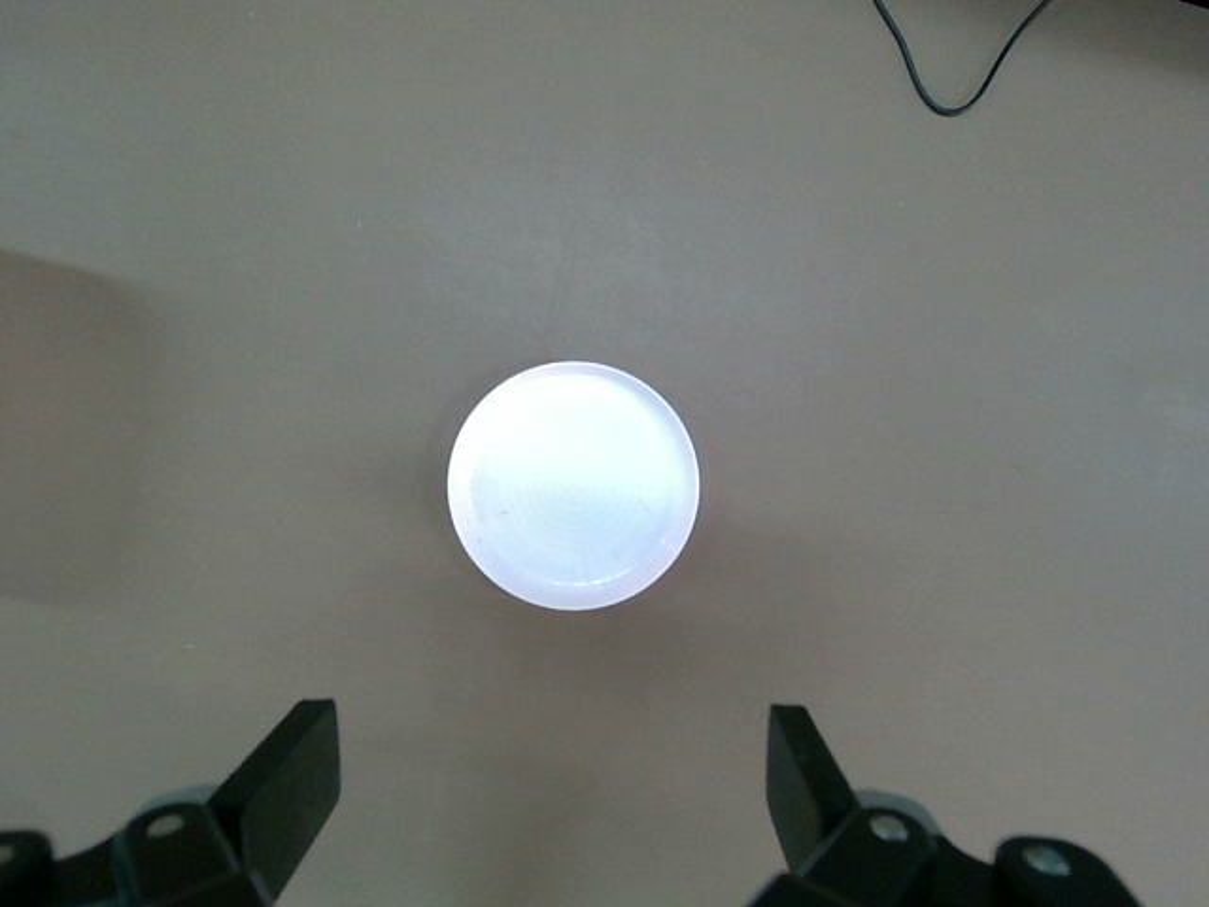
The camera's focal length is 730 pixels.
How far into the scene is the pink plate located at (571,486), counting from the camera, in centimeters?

55.5 centimeters

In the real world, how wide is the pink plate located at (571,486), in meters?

0.187 meters

